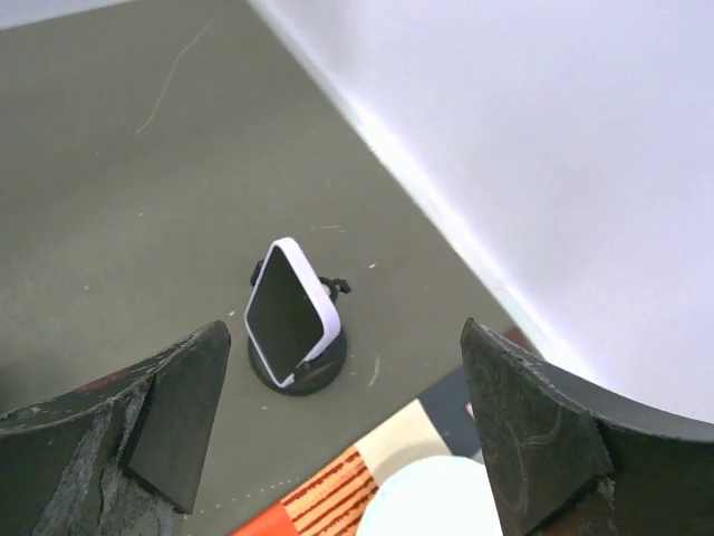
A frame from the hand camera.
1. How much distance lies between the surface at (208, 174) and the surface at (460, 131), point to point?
0.332 m.
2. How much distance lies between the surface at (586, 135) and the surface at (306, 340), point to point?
0.345 m.
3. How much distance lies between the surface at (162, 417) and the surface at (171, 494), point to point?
0.020 m.
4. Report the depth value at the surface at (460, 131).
0.553 m.
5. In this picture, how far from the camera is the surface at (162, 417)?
0.098 m.
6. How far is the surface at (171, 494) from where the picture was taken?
0.102 m.
